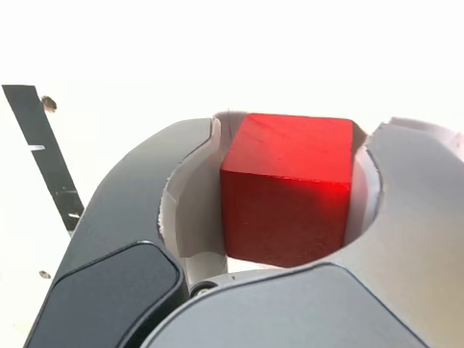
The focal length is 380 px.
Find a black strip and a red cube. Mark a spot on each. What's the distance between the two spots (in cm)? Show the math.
Black strip: at (23, 97), depth ≈ 17.9 cm
Red cube: at (285, 167), depth ≈ 11.3 cm
Difference in the image plane ≈ 11.8 cm
Depth difference = 17.9 - 11.3 = 6.6 cm
Straight-line distance = sqrt(difference in the image plane^2 + depth difference^2) = sqrt(11.8^2 + 6.6^2) = 13.5 cm
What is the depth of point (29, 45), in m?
0.162
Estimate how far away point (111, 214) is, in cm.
8.3
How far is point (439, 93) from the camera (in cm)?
12.6
